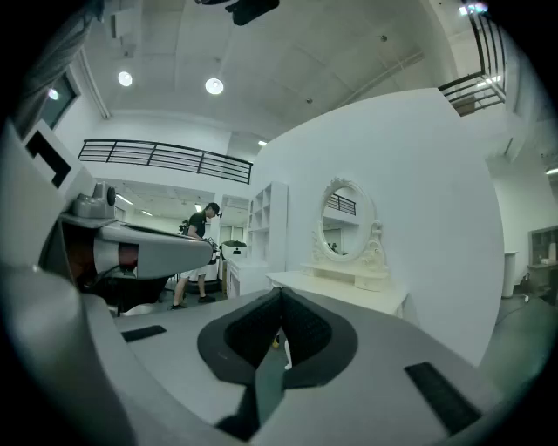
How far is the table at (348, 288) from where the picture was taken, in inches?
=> 27.4 inches
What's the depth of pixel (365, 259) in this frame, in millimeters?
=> 776 millimeters
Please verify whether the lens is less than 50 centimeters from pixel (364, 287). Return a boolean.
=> false
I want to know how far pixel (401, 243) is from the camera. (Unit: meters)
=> 0.609 meters
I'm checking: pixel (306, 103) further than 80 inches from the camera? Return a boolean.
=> true
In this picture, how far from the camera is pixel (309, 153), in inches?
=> 58.4 inches
